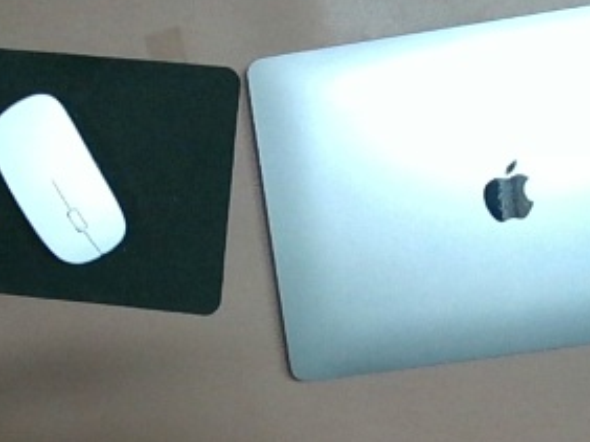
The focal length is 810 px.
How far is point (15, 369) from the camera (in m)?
0.564
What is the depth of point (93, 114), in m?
0.531
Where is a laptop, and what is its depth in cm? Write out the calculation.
Position in the image: (501, 187)
Edge pixels: (491, 23), (537, 349)
Apparent size = sqrt((537 - 491)^2 + (349 - 23)^2) = 329 px
True size ≈ 21.0 cm
Distance = focal length * true size / apparent size = 810 * 21.0 / 329 = 51.7 cm
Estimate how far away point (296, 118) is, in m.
0.519
